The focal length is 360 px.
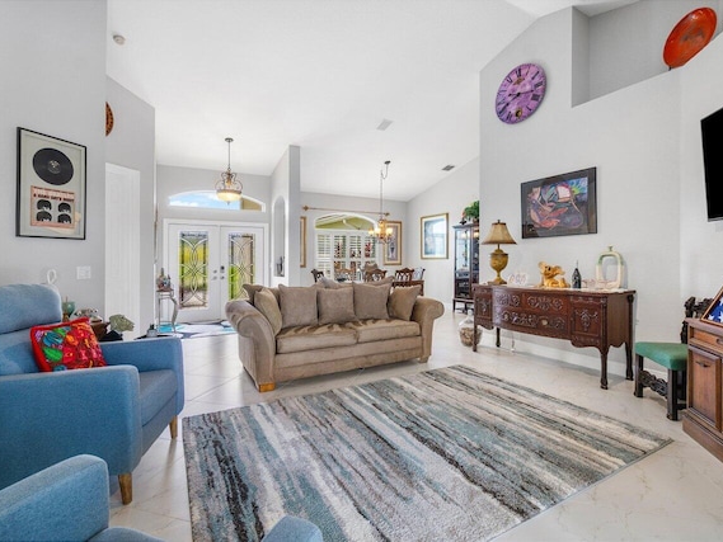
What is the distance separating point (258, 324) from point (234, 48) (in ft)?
9.77

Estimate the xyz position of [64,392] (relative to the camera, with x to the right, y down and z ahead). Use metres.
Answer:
(-1.29, 0.53, 1.62)

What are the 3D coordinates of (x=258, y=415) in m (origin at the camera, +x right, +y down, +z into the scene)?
(-0.74, 1.05, 2.64)

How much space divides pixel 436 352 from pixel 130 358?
3220mm

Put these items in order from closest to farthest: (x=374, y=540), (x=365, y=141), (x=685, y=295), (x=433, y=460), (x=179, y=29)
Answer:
1. (x=374, y=540)
2. (x=433, y=460)
3. (x=685, y=295)
4. (x=179, y=29)
5. (x=365, y=141)

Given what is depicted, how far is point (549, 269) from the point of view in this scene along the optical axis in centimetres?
375

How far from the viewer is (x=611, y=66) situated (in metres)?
3.79

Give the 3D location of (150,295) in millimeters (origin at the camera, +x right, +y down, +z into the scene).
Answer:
(-2742, 316, 4798)

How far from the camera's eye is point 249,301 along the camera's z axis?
11.6 ft

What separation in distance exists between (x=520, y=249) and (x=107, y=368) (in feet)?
13.8

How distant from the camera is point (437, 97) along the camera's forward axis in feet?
17.5

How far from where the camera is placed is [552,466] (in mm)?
1938

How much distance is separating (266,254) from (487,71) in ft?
16.8

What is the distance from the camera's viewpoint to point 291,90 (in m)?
4.73

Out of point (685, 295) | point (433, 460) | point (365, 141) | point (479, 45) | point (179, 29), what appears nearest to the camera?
point (433, 460)

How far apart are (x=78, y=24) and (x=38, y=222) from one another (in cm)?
165

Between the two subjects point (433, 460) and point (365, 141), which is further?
point (365, 141)

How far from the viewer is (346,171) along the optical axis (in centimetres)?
749

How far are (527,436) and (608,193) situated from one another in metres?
2.64

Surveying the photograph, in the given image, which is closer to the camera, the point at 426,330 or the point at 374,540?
the point at 374,540

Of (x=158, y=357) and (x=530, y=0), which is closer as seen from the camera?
(x=158, y=357)

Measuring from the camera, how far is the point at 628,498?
5.50 feet

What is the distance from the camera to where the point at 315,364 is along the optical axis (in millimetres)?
3368
